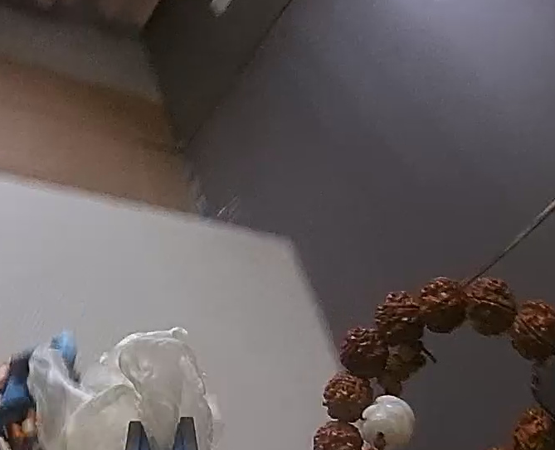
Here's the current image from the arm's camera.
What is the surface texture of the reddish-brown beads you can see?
Rough and deeply wrinkled
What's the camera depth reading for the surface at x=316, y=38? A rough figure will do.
Approx. 994 millimetres.
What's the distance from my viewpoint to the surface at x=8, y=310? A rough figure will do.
Approx. 206 millimetres.
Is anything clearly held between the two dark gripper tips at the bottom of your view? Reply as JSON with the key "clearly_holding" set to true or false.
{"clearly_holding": false}
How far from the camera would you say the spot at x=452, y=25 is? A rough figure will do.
Approx. 746 millimetres.
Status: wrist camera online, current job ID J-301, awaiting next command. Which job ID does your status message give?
The current job ID is J-301.
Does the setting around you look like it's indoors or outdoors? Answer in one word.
Indoors
